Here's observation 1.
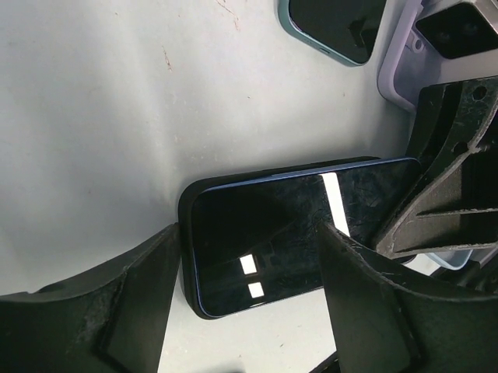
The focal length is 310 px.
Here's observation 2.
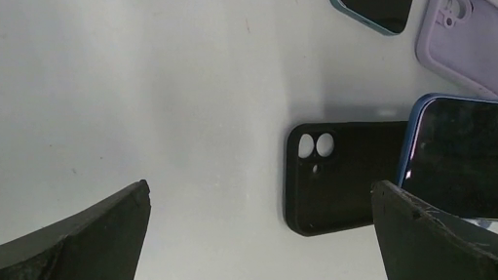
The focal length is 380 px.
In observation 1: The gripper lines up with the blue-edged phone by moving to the right.
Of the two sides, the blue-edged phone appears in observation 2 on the right.
